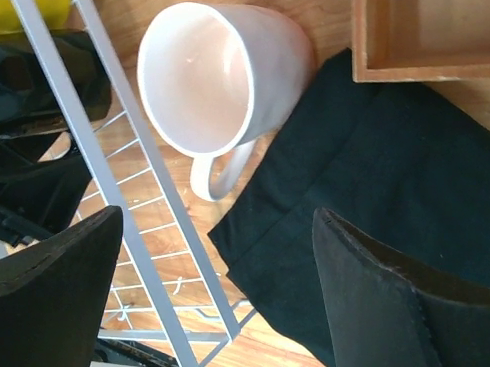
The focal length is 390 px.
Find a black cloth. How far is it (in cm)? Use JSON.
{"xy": [388, 156], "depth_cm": 22.1}
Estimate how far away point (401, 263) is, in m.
0.092
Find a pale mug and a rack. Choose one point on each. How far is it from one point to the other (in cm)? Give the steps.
Pale mug: at (226, 68), depth ≈ 30.2 cm
Rack: at (139, 258), depth ≈ 28.1 cm
Offset in the image plane ≈ 15.6 cm
Depth offset = 30.2 − 28.1 = 2.1 cm
Total distance = √(offset in the image plane² + depth offset²) = √(15.6² + 2.1²) = 15.7 cm
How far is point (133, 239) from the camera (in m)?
0.281
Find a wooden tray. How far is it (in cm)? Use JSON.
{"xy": [454, 3], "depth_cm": 20.9}
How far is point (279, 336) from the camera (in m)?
0.367
